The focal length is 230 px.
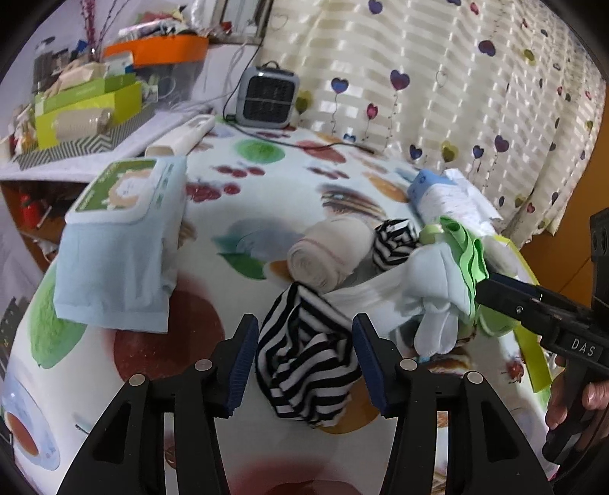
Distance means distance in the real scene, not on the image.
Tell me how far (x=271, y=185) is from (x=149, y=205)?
0.177m

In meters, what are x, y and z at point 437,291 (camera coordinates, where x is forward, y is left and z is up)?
(0.123, -0.080, -0.020)

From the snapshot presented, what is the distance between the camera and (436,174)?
31.5 cm

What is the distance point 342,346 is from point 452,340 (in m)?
0.085

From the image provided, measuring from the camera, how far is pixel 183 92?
1.567 feet

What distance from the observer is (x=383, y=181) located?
383mm

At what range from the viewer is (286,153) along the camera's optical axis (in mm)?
358

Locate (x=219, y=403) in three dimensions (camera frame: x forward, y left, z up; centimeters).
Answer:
(6.1, 2.7, -4.6)

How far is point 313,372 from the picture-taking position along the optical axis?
0.350 feet

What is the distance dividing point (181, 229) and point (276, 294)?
0.360 ft

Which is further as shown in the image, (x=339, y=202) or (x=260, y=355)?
(x=339, y=202)

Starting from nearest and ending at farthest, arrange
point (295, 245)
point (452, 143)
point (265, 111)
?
point (295, 245) → point (265, 111) → point (452, 143)

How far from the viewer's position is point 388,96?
0.521 m

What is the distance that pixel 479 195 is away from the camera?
0.267 meters

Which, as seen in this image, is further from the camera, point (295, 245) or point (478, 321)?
point (478, 321)

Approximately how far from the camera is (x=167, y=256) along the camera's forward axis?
120 mm

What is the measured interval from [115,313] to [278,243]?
14.9 cm

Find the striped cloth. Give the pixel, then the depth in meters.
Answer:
(308, 366), 0.107 meters
